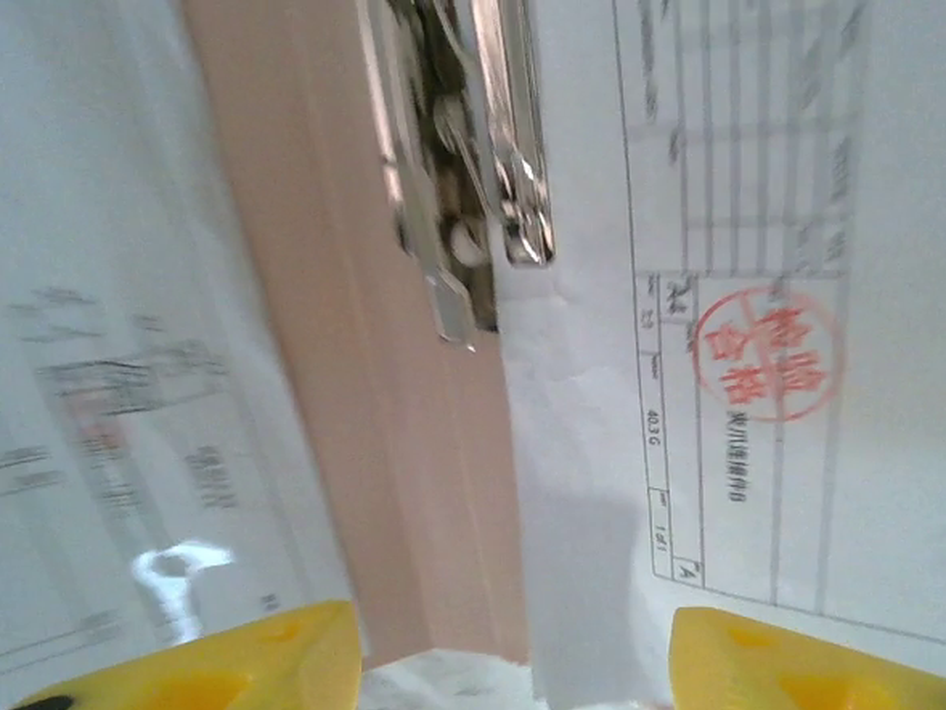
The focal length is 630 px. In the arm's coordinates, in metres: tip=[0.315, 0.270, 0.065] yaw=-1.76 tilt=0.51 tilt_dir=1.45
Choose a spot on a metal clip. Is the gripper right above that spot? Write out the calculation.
Metal clip: at (464, 179)
Going straight down, the gripper lands at: (635, 467)
Offset right in the picture ~ -0.038 m
Offset up in the picture ~ 0.056 m
Picture right, in the arm's axes = (cos(yaw), sin(yaw)) = (cos(-1.76), sin(-1.76)) = (-0.188, -0.982)
Picture up, in the arm's axes = (-sin(yaw), cos(yaw)) = (0.982, -0.188)
Move = offset right * picture right + offset up * picture up = -0.038 * (-0.188, -0.982) + 0.056 * (0.982, -0.188) = (0.062, 0.027) m
New position = tip + move = (0.315, 0.270) + (0.062, 0.027) = (0.377, 0.297) m
Length of the move = sqrt(0.062**2 + 0.027**2) = 0.068 m
Lined up (within 0.02 m)? 0.068 >= 0.02, so no
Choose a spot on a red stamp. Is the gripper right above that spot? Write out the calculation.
Red stamp: at (765, 362)
Going straight down, the gripper lands at: (635, 467)
Offset right in the picture ~ 0.022 m
Offset up in the picture ~ 0.029 m
Picture right, in the arm's axes = (cos(yaw), sin(yaw)) = (cos(-1.76), sin(-1.76)) = (-0.188, -0.982)
Picture up, in the arm's axes = (-sin(yaw), cos(yaw)) = (0.982, -0.188)
Move = offset right * picture right + offset up * picture up = 0.022 * (-0.188, -0.982) + 0.029 * (0.982, -0.188) = (0.024, -0.027) m
New position = tip + move = (0.315, 0.270) + (0.024, -0.027) = (0.339, 0.243) m
Length of the move = sqrt(0.024**2 + (-0.027)**2) = 0.036 m
Lined up (within 0.02 m)? 0.036 >= 0.02, so no
